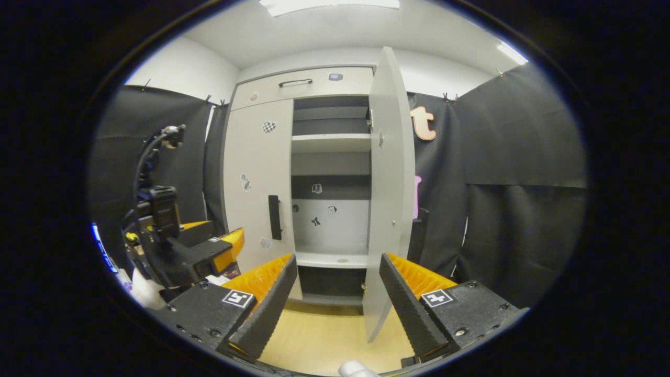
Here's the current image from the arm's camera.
sensor-to-spot at (384, 200) distance (centimetres): 31.0
estimated depth of the spot at (446, 217) (centimetres): 96.1
farther one between the spot at (397, 179) and the spot at (352, 90): spot at (352, 90)
